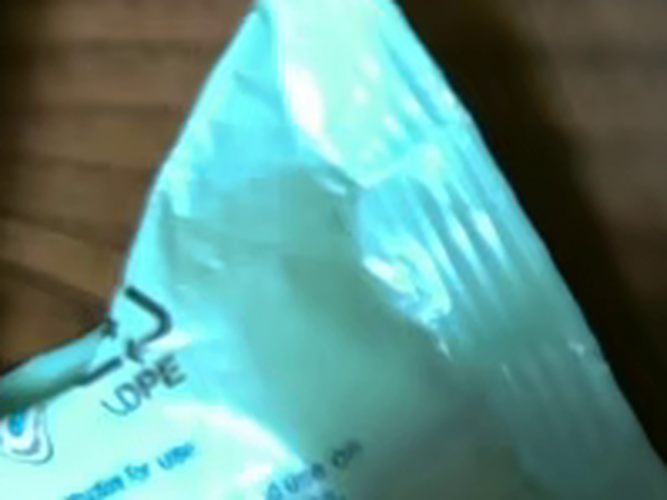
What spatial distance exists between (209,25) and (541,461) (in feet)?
0.164

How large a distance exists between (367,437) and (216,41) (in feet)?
0.132

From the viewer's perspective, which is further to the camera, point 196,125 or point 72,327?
point 72,327

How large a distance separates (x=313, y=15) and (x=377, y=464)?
3.5 centimetres

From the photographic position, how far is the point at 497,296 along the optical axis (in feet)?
0.268

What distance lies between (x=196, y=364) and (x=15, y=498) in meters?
0.029

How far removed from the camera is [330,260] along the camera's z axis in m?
0.087

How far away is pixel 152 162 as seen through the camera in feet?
0.374

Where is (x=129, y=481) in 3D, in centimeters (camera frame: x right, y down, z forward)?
(-1.8, 2.1, 10.0)

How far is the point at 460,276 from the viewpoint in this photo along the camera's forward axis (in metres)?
0.082

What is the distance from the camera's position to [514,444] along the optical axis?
8.4cm

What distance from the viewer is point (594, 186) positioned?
8.5 cm

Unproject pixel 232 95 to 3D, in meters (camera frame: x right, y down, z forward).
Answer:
(-0.008, -0.012, 0.089)

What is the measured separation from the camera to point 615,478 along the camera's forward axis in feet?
0.271

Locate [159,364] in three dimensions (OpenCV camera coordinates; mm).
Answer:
(-14, 10, 96)

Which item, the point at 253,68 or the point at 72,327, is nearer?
the point at 253,68

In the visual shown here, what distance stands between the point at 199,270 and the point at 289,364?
0.44 inches

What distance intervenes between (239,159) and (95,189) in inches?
1.38

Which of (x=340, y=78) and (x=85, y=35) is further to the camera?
(x=85, y=35)

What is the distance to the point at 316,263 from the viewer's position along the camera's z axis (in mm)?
87

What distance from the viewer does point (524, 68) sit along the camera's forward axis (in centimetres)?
8.6
